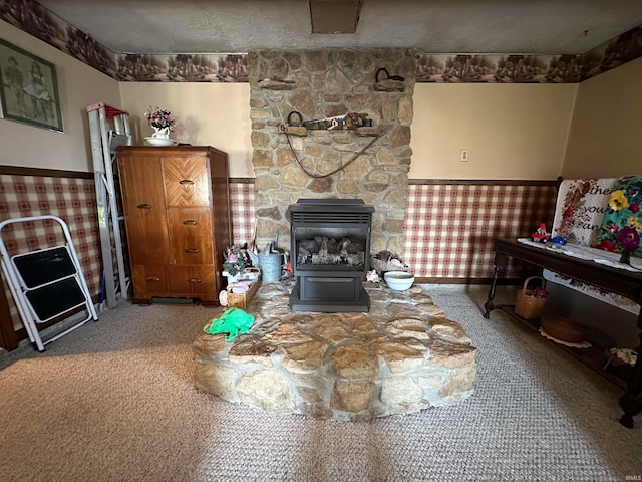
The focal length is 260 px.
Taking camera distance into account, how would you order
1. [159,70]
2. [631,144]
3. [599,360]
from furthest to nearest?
[159,70], [631,144], [599,360]

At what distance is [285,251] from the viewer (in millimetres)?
2711

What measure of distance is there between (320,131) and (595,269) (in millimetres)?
2228

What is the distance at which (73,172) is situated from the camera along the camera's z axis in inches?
86.8

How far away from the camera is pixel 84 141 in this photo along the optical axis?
231cm

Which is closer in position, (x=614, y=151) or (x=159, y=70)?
(x=614, y=151)

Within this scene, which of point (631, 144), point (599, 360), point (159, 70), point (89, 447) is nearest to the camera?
point (89, 447)

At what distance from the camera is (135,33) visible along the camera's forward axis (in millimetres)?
2238

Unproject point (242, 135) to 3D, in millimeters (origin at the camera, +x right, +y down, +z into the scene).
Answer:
(-814, -1093, 2727)

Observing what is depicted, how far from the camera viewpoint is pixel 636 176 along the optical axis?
69.7 inches

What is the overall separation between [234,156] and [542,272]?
3148 millimetres

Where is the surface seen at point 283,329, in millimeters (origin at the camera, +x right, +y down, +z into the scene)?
(-233, 549, 1633)

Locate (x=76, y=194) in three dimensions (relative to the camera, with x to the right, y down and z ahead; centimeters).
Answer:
(-208, -40, 224)

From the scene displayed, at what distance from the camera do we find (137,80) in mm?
2654

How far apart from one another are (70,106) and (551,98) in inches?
172

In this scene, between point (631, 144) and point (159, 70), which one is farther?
point (159, 70)

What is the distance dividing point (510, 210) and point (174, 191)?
3357 millimetres

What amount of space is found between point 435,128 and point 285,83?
1.54 m

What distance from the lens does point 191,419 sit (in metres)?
1.34

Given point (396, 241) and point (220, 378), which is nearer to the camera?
point (220, 378)

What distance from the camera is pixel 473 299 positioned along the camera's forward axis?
2.78 meters

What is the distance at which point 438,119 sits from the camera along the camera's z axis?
2.66 meters

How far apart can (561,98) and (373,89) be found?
1886mm
